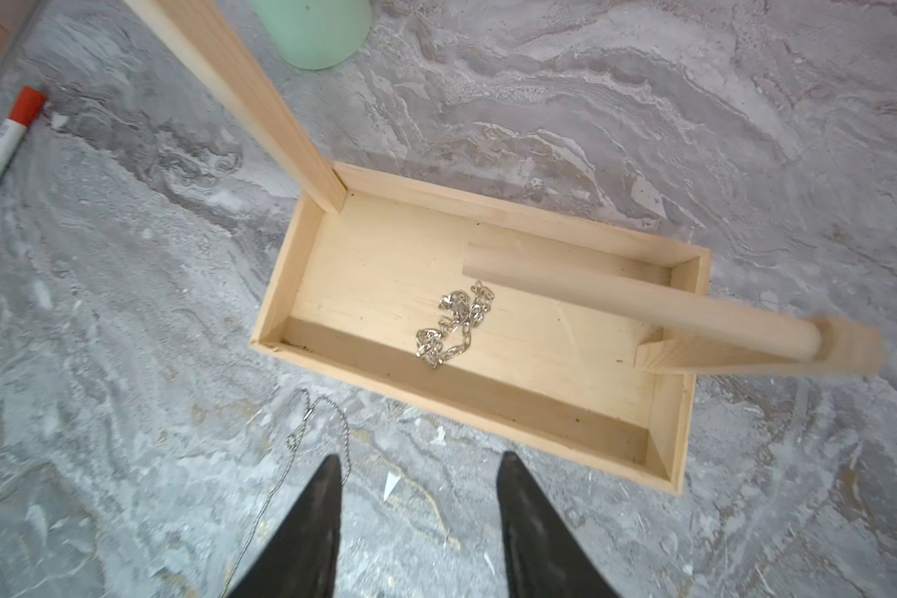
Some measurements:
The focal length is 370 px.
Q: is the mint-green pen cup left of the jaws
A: yep
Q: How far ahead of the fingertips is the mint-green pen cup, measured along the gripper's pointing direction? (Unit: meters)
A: approximately 0.306 metres
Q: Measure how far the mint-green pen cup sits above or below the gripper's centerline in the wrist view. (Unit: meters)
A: 0.135 metres up
